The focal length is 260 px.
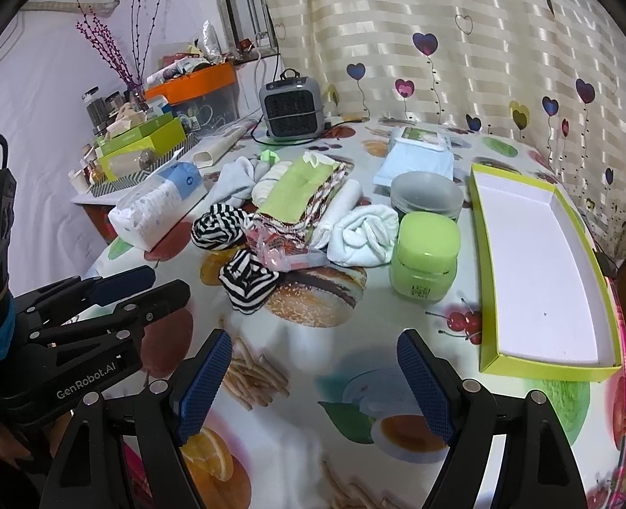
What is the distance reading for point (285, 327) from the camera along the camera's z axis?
0.205m

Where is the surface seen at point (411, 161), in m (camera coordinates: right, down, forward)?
(0.113, -0.107, 0.270)

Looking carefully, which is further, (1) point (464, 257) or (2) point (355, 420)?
(1) point (464, 257)

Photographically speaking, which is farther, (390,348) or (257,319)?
(257,319)

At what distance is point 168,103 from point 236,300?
2.425ft

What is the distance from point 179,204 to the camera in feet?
1.114

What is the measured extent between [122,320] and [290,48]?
2.276 feet

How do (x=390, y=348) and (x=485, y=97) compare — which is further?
(x=485, y=97)

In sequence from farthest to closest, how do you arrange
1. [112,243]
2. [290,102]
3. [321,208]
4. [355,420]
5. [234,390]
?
[290,102] → [112,243] → [321,208] → [234,390] → [355,420]

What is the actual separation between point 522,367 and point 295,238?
21.4cm

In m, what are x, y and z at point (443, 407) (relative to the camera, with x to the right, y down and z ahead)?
(0.042, 0.048, 0.064)

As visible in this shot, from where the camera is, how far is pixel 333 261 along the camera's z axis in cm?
23.0

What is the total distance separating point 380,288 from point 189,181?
30.9 cm

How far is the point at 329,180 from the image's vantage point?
258mm

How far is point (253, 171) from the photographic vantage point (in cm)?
32.0

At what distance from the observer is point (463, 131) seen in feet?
1.575

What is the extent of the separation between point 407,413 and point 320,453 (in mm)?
63

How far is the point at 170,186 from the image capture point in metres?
0.319

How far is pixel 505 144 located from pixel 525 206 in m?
0.275

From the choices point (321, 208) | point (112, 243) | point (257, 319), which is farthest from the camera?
point (112, 243)

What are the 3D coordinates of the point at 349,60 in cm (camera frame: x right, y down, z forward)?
(8.9, -47.8, 50.2)

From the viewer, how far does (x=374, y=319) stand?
0.200 m

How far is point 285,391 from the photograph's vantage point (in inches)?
6.52
